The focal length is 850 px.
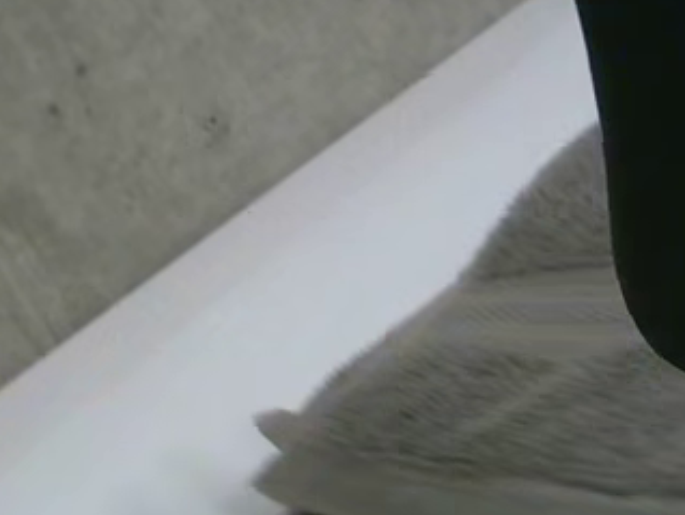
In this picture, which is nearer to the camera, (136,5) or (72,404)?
(72,404)

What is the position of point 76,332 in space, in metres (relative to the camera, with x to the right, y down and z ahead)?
(-0.203, 0.058, 0.634)

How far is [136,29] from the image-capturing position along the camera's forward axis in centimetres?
66.1

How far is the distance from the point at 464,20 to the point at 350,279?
450 mm

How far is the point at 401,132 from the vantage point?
706 millimetres

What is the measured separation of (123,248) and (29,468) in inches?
8.36

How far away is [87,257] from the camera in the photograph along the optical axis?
639mm

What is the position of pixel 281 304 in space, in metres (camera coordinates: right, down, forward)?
(-0.039, 0.028, 0.523)

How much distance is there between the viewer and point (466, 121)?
0.66 m

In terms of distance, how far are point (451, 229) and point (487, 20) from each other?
0.44 m

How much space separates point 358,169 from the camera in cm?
67.0

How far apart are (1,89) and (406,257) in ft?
1.09

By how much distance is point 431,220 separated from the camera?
528 millimetres

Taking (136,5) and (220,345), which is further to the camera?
(136,5)

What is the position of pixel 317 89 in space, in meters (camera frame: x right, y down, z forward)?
(-0.023, -0.153, 0.760)

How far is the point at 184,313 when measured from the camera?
57.5 cm

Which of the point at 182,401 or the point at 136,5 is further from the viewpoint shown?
the point at 136,5

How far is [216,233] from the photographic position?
68.7 cm

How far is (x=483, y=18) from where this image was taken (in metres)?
0.87

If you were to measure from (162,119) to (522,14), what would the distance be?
40.8 cm

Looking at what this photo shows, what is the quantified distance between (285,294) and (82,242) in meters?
0.20
